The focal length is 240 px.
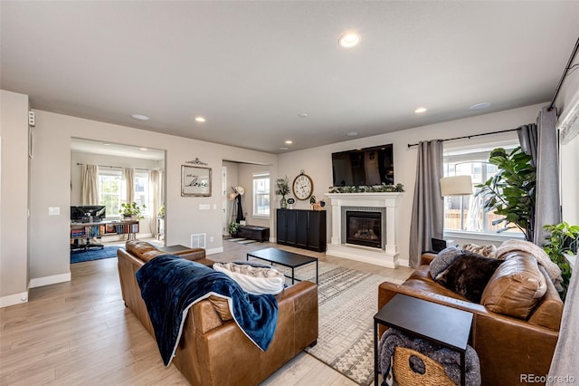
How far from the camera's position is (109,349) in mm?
2105

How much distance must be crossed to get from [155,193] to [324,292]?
6.96 metres

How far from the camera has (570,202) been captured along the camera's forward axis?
280 centimetres

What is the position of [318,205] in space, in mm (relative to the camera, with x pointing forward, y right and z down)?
(6016, 744, 309)

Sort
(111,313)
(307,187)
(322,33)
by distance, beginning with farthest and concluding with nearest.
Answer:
1. (307,187)
2. (111,313)
3. (322,33)

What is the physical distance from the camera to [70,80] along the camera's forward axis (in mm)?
2598

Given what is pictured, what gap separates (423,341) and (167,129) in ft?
15.9

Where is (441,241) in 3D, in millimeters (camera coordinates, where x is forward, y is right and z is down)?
(3713, 2365, 756)

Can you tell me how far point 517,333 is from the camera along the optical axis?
4.56ft

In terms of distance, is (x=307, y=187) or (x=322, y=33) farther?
(x=307, y=187)

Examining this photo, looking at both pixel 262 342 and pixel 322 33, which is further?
pixel 322 33

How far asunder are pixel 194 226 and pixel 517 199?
222 inches

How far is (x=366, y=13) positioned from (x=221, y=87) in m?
1.75

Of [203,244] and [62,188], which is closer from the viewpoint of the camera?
[62,188]

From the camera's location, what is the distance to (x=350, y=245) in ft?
17.4

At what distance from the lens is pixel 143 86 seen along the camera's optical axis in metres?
2.74

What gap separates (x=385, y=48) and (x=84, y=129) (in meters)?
4.62

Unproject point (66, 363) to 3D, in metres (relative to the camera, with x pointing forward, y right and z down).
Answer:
(1.92, -1.80, 1.38)

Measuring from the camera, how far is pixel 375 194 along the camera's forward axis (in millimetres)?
4828

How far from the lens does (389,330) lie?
1.61 metres

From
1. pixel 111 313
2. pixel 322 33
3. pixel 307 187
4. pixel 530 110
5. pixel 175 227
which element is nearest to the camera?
pixel 322 33

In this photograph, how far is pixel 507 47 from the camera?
205 cm

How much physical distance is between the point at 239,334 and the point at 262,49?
2.20m
